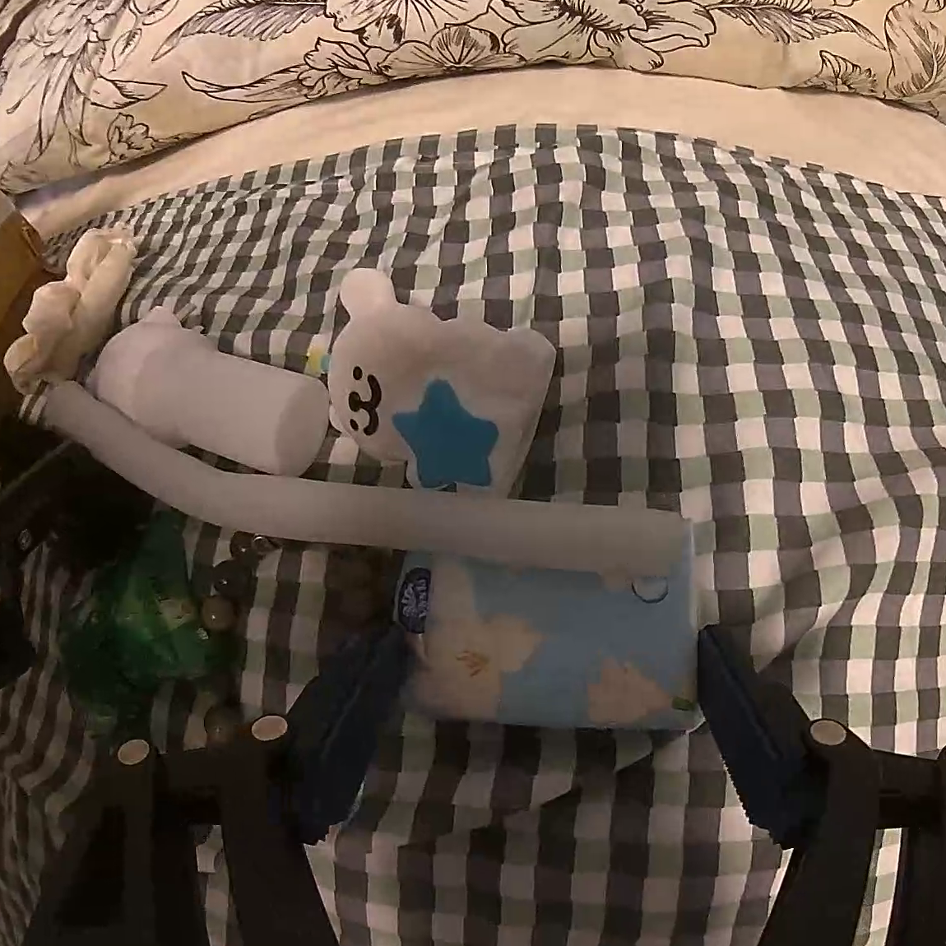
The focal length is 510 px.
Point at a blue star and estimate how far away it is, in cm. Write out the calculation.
Location: (452, 442)
Endpoints: (418, 409), (486, 486)
Apparent size = sqrt((486 - 418)**2 + (486 - 409)**2) = 103 px
Actual size ~ 2.5 cm
Depth = focal length * actual size / apparent size = 510 * 2.5 / 103 = 12.4 cm
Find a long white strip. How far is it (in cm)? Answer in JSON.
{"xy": [634, 542], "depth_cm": 11.1}
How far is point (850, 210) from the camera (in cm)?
17.5
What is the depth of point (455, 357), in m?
0.11
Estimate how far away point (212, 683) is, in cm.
12.3
